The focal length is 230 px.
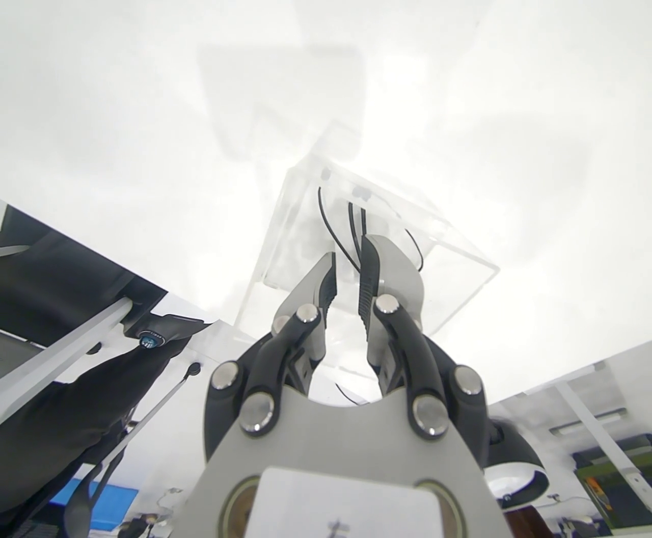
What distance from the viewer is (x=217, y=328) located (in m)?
1.086

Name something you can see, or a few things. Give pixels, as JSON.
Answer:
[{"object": "clear plastic box", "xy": [448, 240]}]

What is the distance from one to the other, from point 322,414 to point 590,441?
2850 mm

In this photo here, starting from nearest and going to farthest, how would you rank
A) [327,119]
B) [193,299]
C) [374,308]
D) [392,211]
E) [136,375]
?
[374,308]
[327,119]
[392,211]
[193,299]
[136,375]

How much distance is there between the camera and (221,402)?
0.062m

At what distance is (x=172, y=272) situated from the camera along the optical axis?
0.479 ft

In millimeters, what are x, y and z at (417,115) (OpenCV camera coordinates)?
(33, -63, 104)

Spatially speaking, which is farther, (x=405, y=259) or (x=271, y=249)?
(x=271, y=249)

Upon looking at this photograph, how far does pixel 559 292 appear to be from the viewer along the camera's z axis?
159 mm

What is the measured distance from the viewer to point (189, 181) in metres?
0.118

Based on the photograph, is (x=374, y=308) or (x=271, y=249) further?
(x=271, y=249)

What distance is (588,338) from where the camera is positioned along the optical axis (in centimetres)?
18.3

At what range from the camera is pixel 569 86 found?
0.100 meters

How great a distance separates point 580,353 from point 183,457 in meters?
2.597

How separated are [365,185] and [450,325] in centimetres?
12.8

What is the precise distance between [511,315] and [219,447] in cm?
19.4

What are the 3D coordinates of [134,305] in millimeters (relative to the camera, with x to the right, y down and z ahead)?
(-539, 138, 579)

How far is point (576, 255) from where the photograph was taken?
0.144 m
